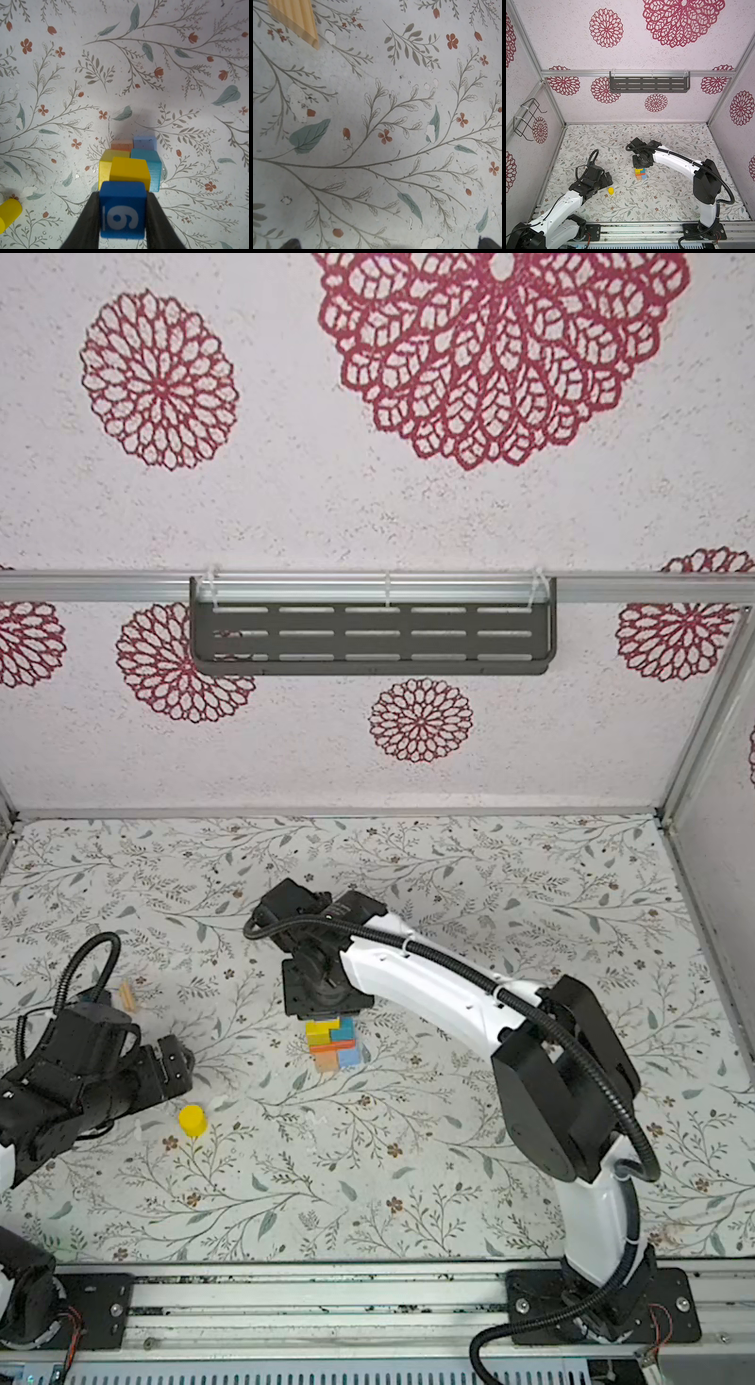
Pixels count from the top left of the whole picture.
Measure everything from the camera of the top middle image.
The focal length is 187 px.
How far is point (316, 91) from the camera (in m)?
0.15
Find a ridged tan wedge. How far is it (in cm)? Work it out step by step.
Position in the image: (294, 9)
Endpoints: (276, 19), (312, 11)
Size in pixels = √((312 − 276)² + (19 − 11)²) = 37 px
Physical size ≈ 2.7 cm
Depth = focal length × physical size / size in pixels = 187 × 2.7 / 37 = 13.6 cm
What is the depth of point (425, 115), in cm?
18.0
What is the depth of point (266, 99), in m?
0.13
